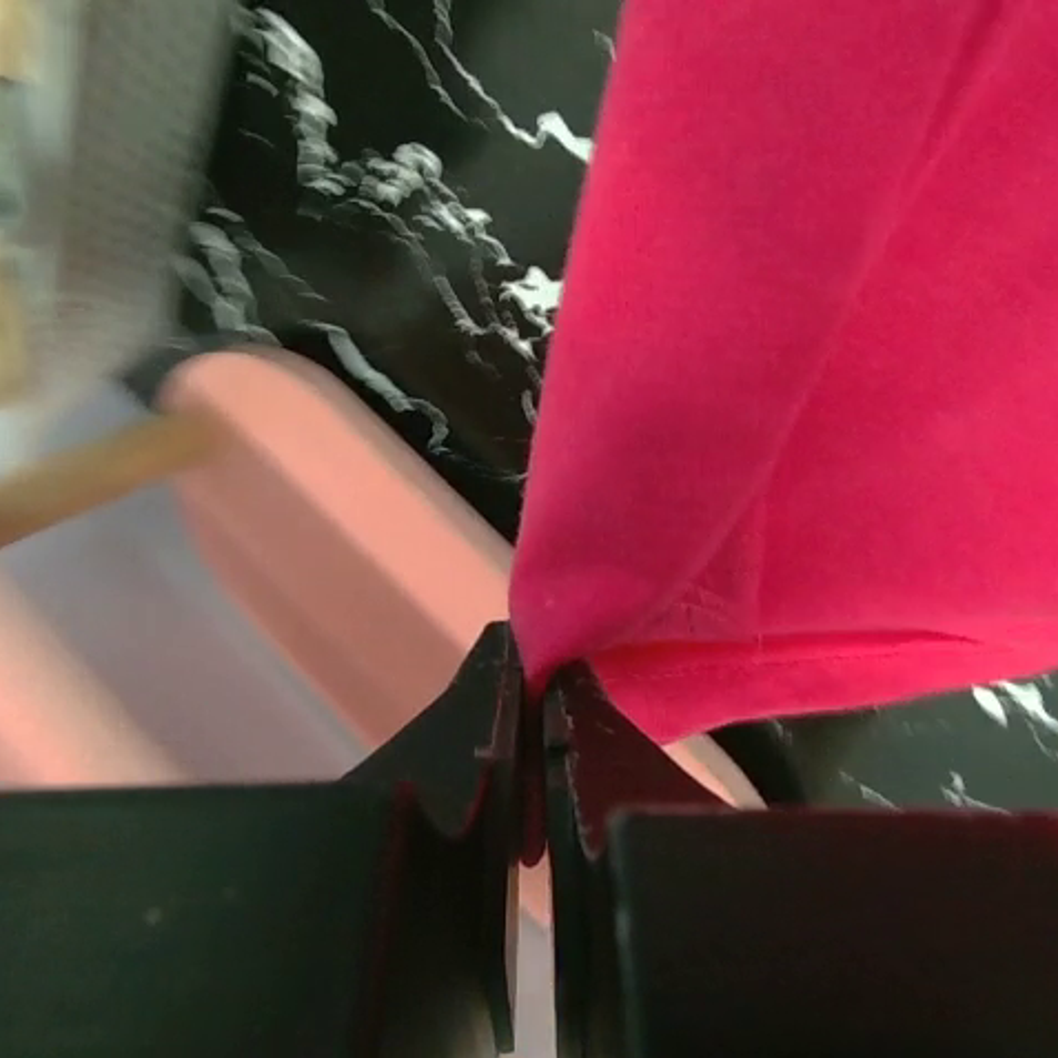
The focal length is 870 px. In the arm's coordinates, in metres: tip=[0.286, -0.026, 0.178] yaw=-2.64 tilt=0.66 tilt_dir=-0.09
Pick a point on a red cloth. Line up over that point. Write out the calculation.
Red cloth: at (897, 426)
Where the gripper would land: (833, 379)
Error right in the image: about 0.033 m
Error up in the image: about 0.017 m (measured in the arm's xy plane; from this camera angle, the point appears below the landing spot)
Image right, in the arm's axes = (cos(yaw), sin(yaw)) = (cos(-2.64), sin(-2.64)) = (-0.877, -0.481)
Image up, in the arm's axes = (-sin(yaw), cos(yaw)) = (0.481, -0.877)
Move = error right * image right + error up * image up = 0.033 * (-0.877, -0.481) + 0.017 * (0.481, -0.877) = (-0.021, -0.031) m
Target = tip + move = (0.286, -0.026) + (-0.021, -0.031) = (0.265, -0.057) m
Distance to move = sqrt((-0.021)^2 + (-0.031)^2) = 0.037 m
Lined up to begin with (within 0.02 m)? 0.037 >= 0.02, so no
